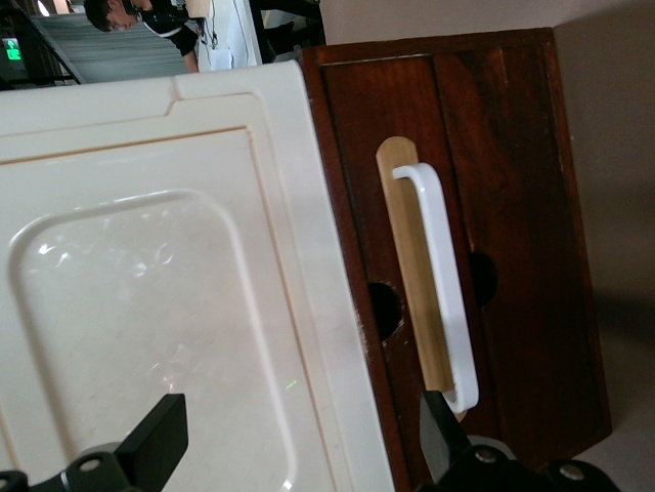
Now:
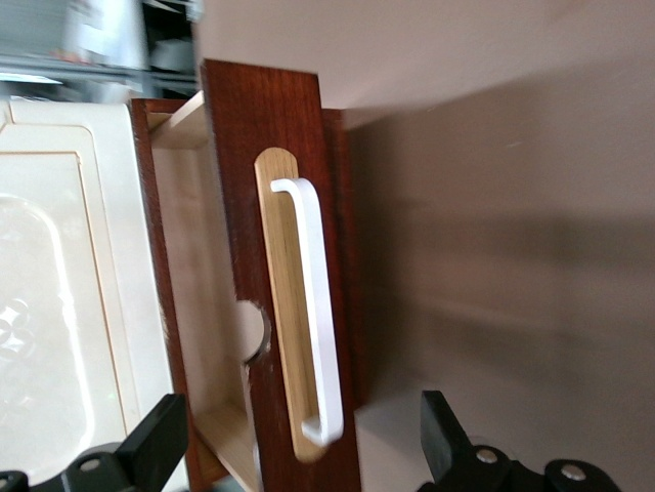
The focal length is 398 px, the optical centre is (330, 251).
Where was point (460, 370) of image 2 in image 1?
out of view
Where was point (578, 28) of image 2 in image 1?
out of view
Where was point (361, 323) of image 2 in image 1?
[599, 317]
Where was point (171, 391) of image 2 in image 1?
[377, 418]
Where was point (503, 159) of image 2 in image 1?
out of view
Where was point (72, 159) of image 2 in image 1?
[243, 135]
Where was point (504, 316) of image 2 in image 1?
out of view
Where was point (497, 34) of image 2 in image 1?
out of view
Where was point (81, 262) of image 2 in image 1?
[264, 264]
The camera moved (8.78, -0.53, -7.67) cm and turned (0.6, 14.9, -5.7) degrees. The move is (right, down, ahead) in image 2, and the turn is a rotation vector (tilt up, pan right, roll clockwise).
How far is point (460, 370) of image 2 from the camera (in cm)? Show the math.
In image 1: out of view, so can't triangulate
Estimated depth: about 33.5 cm
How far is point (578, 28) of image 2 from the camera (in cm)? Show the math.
In image 1: out of view, so can't triangulate
Estimated depth: about 21.9 cm
